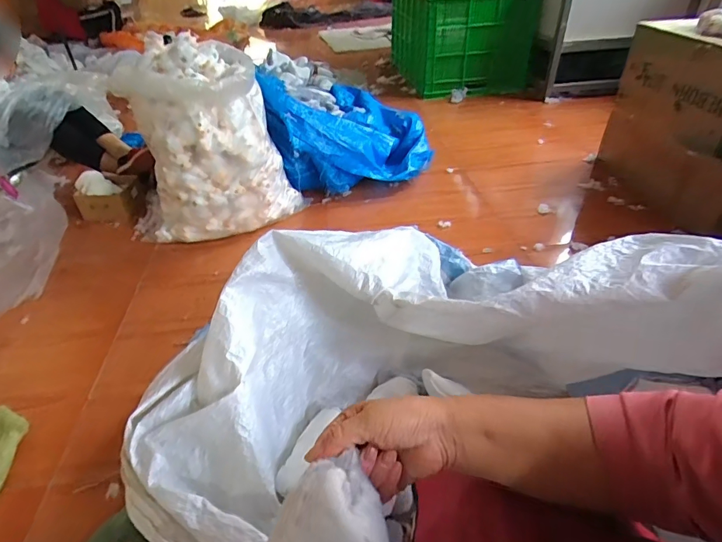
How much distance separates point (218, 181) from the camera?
1.292 meters

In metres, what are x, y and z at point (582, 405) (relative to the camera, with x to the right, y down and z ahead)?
(0.199, 0.120, 0.385)

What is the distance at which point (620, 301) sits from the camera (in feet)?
2.152

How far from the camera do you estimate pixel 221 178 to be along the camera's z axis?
128.5 cm

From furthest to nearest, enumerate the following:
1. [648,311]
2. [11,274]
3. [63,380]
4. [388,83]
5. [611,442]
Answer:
[388,83]
[11,274]
[63,380]
[648,311]
[611,442]

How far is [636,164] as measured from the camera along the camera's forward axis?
4.967ft

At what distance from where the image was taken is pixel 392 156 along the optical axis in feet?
6.060

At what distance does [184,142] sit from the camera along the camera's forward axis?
1.239m

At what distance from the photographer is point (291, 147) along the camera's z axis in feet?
4.901

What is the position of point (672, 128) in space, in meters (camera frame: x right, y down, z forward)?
(0.980, -0.448, 1.355)

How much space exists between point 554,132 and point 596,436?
195.9 centimetres

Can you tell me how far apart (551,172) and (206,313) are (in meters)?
1.448

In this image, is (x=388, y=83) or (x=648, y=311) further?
(x=388, y=83)

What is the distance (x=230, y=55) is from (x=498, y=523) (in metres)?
1.381

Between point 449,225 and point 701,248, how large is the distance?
830mm

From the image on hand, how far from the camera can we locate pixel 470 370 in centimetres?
94.0

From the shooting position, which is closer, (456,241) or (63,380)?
(63,380)

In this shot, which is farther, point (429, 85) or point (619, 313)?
point (429, 85)

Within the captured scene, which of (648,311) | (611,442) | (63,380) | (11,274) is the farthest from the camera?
(11,274)

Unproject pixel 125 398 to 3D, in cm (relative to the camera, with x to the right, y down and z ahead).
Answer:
(-52.4, 28.3, 95.7)

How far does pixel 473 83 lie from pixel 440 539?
2.455m

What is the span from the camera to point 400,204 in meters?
1.640

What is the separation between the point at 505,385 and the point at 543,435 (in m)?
0.604
